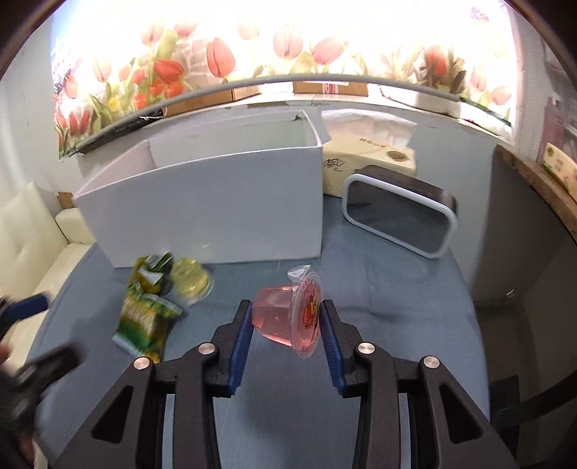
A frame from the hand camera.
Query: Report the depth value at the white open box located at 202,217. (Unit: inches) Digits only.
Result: 7.6
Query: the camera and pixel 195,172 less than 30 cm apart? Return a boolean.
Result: true
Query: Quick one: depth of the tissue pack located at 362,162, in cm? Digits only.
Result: 25.9
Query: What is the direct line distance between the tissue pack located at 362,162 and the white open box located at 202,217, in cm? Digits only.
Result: 20.5
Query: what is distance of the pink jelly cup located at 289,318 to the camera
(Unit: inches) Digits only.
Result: 4.0
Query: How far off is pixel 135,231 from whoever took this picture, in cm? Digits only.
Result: 20.2
